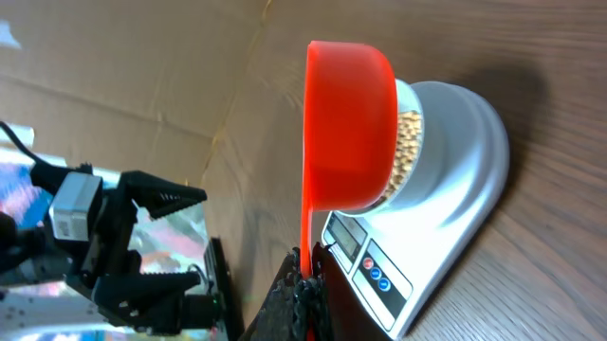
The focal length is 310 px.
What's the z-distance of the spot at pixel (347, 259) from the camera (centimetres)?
Roughly 33.8 centimetres.

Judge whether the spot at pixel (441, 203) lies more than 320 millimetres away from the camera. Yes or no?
no

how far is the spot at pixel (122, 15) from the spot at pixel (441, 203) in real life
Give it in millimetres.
About 892 millimetres apart.

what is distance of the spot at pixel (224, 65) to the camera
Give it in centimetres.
Depth: 91.6 centimetres.

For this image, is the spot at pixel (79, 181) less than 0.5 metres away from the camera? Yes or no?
yes

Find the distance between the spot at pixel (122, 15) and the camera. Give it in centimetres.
The camera is 78.3 centimetres from the spot at pixel (122, 15).

